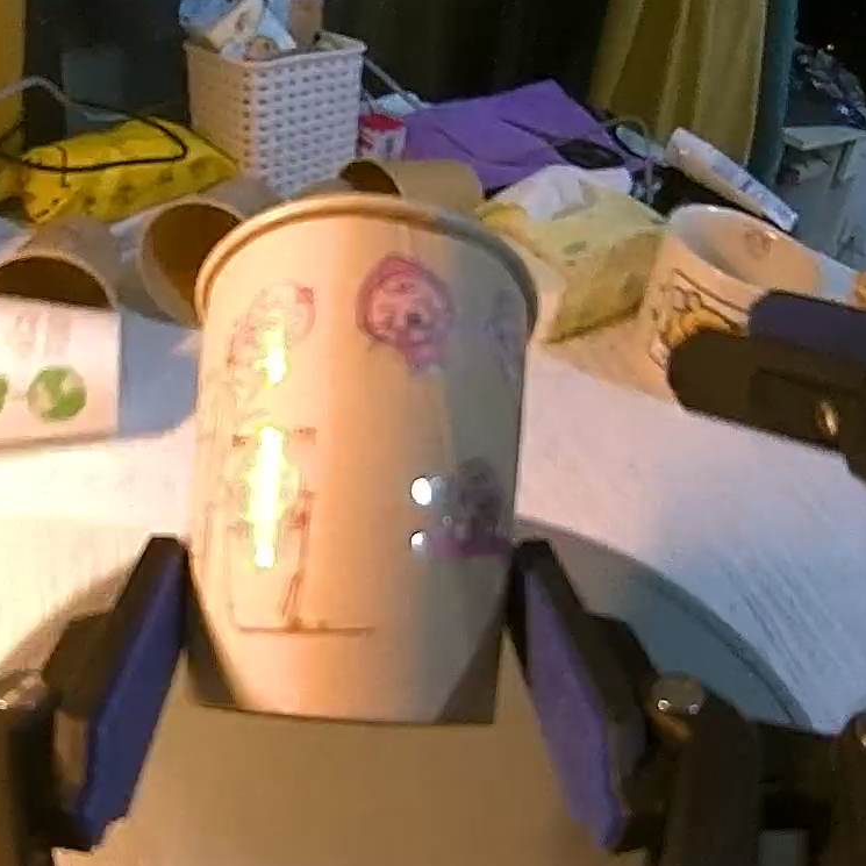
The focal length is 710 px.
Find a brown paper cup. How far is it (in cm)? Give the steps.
Location: (363, 348)
Edge pixels: (198, 445), (516, 469)
Apparent size = √((516 − 198)² + (469 − 445)²) = 319 px
Actual size ≈ 5.3 cm
Depth = focal length × actual size / apparent size = 710 × 5.3 / 319 = 11.8 cm
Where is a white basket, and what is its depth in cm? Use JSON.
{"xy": [286, 117], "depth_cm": 44.8}
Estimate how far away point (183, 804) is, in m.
0.183
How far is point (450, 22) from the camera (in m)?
1.048
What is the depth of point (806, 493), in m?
0.306
